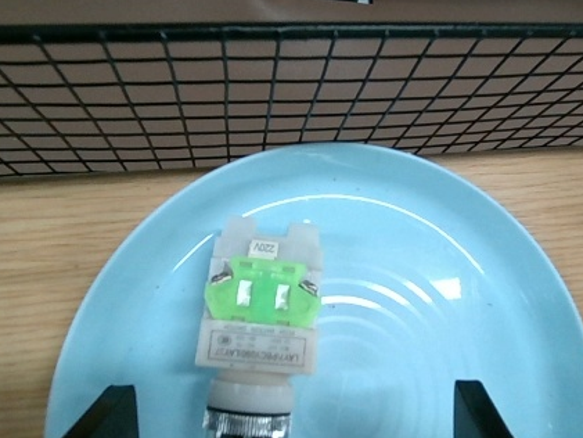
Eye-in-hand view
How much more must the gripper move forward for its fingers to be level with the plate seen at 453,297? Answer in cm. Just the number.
4.6
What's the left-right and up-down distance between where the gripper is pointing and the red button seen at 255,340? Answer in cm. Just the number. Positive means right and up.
[-1.4, 1.6]
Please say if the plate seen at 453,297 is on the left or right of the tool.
right
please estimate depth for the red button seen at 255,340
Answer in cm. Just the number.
16.7
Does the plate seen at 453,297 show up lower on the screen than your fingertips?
no
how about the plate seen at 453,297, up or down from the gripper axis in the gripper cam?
up
